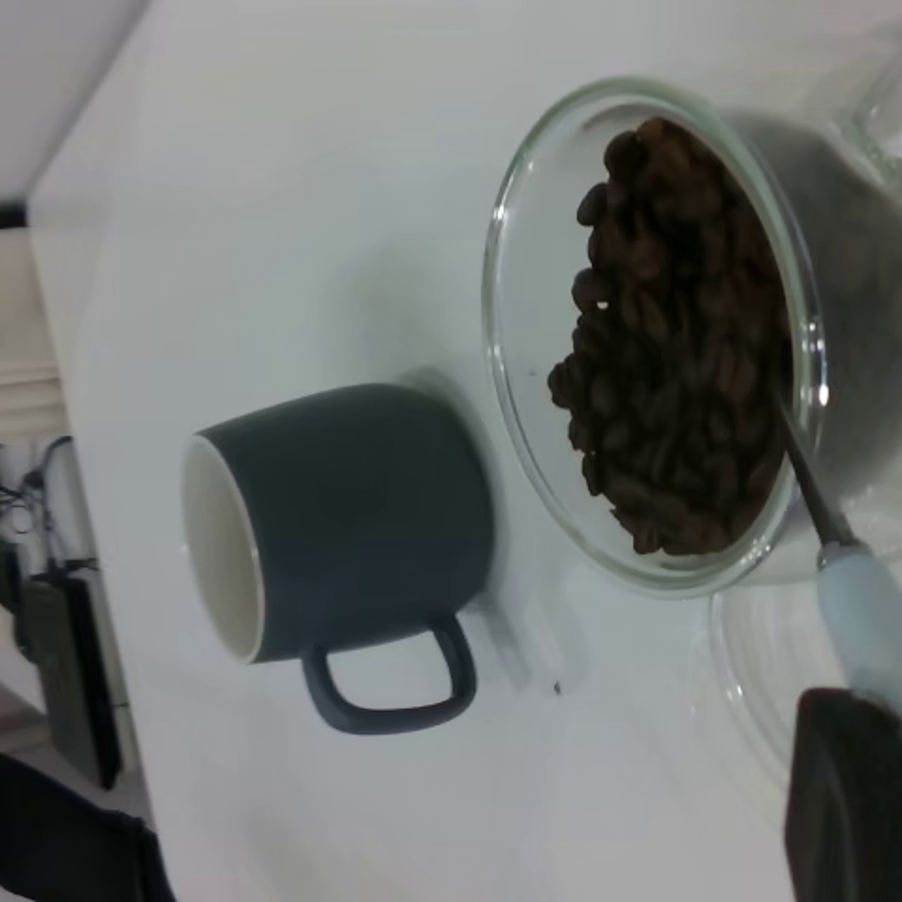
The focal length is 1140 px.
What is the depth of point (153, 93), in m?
0.619
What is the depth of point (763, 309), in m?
0.193
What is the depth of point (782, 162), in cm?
17.9
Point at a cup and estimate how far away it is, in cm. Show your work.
Position in the image: (339, 517)
Edges: (318, 396), (375, 733)
Apparent span = sqrt((375 - 318)^2 + (733 - 396)^2) = 342 px
Real span: about 11.4 cm
Depth = focal length * real span / apparent span = 1140 * 11.4 / 342 = 38.0 cm
